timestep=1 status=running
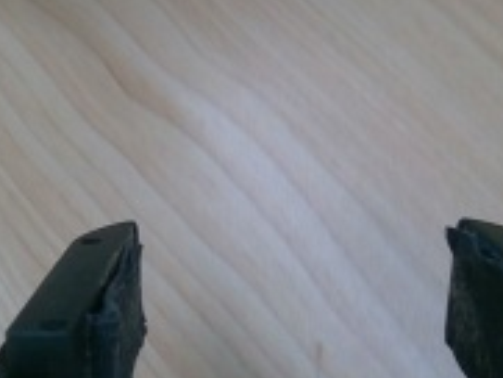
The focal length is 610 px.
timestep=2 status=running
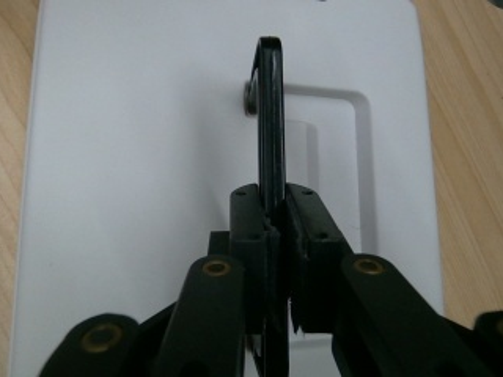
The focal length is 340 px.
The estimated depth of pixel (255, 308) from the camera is 7.7cm.
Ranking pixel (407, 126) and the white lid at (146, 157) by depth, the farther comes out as pixel (407, 126).
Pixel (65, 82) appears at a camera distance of 13.0cm.
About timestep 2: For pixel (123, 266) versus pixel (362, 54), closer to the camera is pixel (123, 266).
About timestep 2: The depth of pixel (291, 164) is 15.0cm.
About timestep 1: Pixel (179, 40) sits 20.0cm from the camera.
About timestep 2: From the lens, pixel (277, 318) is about 8.5cm away.
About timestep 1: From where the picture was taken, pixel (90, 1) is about 20.4cm away.
